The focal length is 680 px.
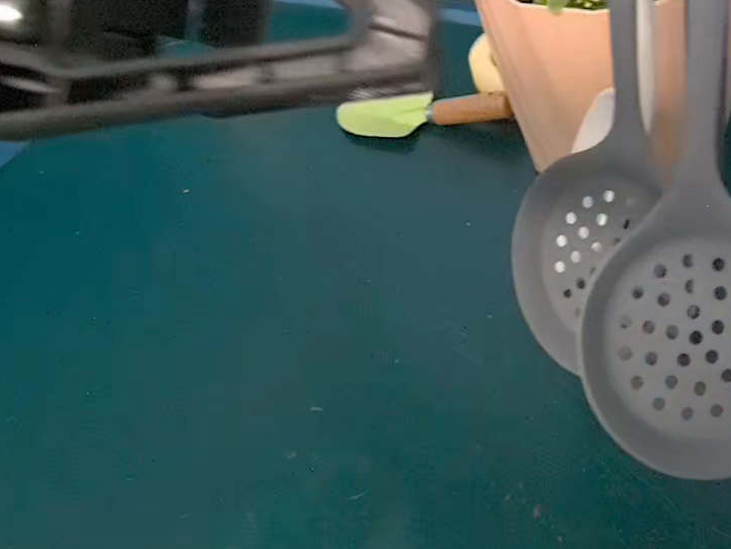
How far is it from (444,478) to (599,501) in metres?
0.095

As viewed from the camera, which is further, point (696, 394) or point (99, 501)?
point (99, 501)

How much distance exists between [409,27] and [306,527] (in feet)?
1.158

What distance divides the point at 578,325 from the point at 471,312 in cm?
19.9

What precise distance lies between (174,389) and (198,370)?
18mm

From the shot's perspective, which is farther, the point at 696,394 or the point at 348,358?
the point at 348,358

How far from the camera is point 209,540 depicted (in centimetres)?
45.3

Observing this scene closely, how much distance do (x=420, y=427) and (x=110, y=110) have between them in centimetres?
34.6

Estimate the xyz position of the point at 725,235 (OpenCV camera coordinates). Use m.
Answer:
(0.151, -0.015, 0.260)

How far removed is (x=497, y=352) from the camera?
1.512ft

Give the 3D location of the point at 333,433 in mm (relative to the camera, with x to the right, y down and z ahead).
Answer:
(-15, 95, 469)

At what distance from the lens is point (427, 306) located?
1.660ft

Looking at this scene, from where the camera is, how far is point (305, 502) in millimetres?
446

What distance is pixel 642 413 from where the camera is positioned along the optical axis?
283 millimetres

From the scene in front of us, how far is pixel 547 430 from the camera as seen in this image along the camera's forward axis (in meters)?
0.414

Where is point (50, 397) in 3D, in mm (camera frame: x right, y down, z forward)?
(-217, 81, 574)

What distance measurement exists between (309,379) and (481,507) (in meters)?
0.157

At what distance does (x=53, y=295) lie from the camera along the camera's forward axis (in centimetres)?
65.0

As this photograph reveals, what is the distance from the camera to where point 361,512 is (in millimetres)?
427

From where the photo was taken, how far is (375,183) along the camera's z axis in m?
0.608
